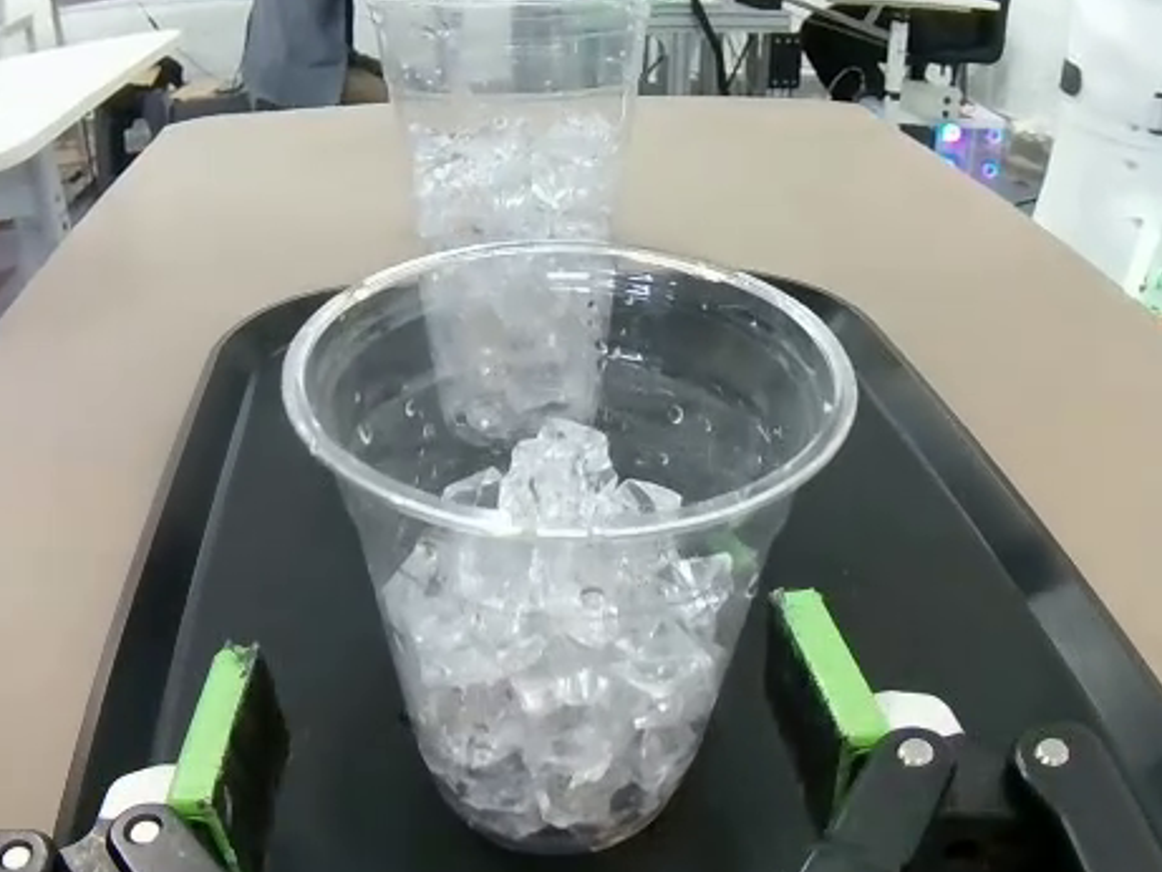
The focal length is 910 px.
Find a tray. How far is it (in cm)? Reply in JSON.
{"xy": [959, 603], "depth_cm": 23.3}
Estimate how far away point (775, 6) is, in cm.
215.7
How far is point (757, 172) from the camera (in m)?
0.562
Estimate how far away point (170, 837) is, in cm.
9.1
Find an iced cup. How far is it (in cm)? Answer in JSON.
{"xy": [560, 565], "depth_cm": 11.6}
